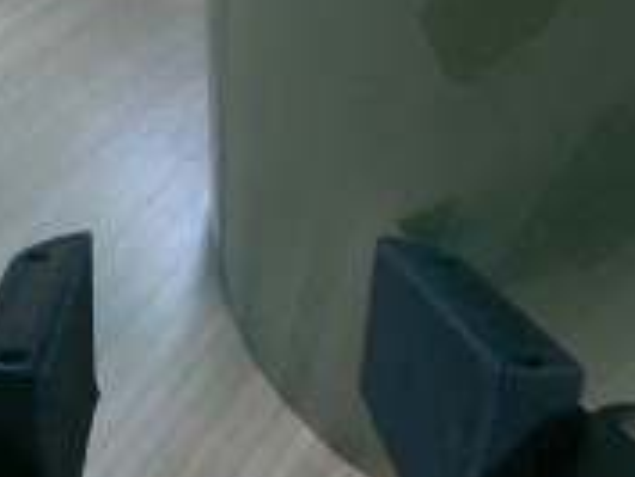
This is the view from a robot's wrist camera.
What's nearer the camera in this picture, point (539,145) or point (148,270)? Return JSON. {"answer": "point (539,145)"}
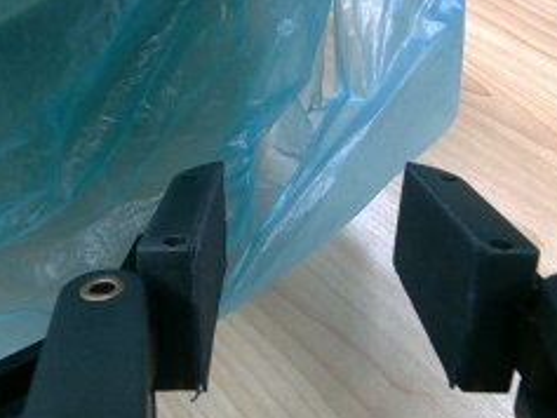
What's nearer the camera in this picture, point (386,409) or point (88,287)? Return JSON. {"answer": "point (88,287)"}
